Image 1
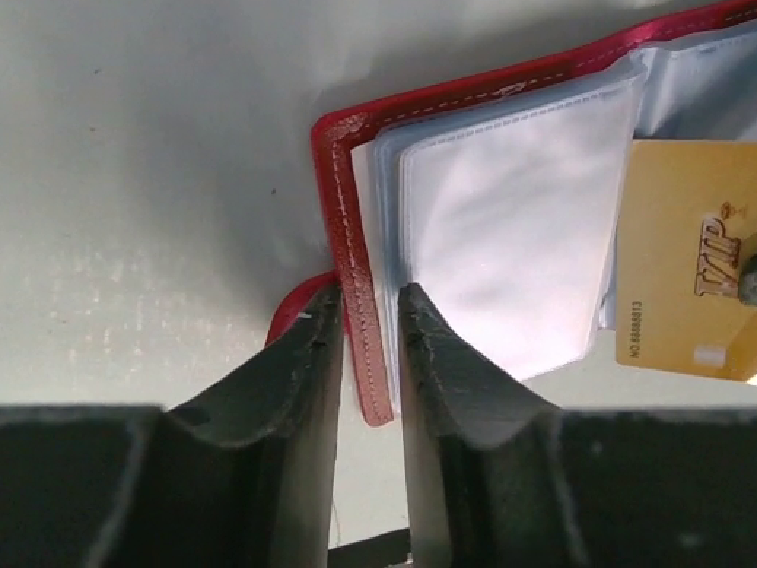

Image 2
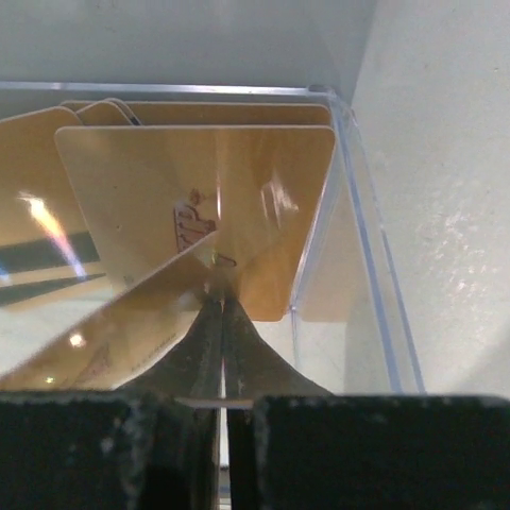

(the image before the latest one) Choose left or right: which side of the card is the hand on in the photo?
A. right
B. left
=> B
